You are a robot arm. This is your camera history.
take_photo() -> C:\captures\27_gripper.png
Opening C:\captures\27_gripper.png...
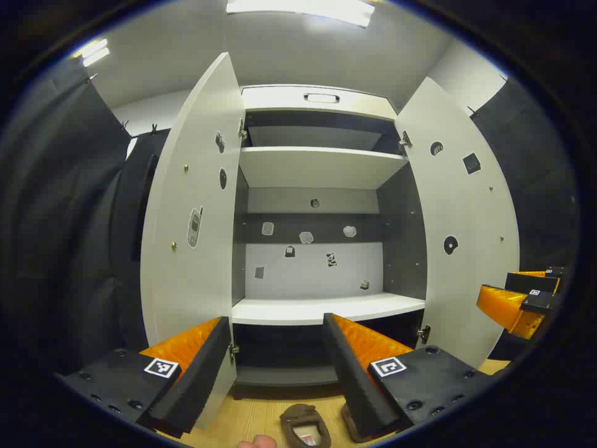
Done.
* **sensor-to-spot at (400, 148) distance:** 19.9 inches
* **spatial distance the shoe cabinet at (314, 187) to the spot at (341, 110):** 13.5 inches
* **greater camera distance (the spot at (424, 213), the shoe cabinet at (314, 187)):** The shoe cabinet at (314, 187)
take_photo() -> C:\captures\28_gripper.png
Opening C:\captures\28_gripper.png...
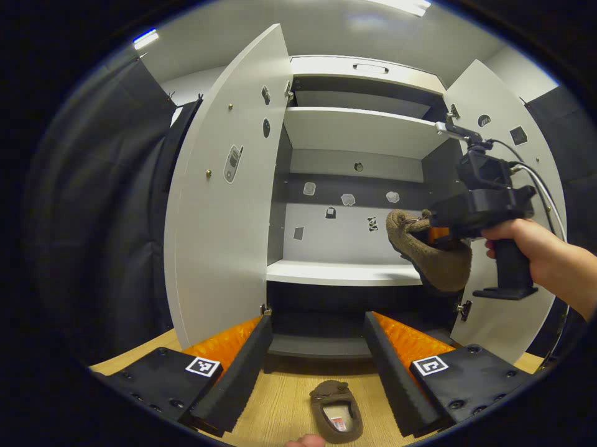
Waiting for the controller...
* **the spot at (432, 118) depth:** 18.8 inches
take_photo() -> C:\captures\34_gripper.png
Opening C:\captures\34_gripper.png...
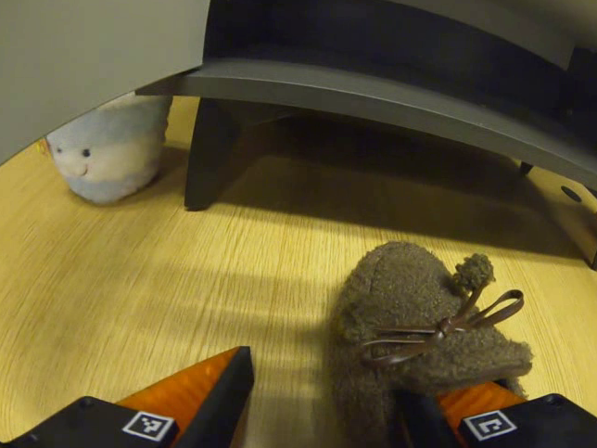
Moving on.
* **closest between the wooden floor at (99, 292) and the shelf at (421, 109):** The shelf
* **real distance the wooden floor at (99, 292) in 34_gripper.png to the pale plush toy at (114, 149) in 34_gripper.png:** 4.8 inches
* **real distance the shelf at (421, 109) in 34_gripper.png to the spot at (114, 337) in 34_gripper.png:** 8.9 inches
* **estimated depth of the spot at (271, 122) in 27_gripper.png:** 24.0 inches
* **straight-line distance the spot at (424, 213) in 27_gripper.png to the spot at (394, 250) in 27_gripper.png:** 8.1 inches
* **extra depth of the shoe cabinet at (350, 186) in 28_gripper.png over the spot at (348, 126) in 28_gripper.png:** 5.5 inches
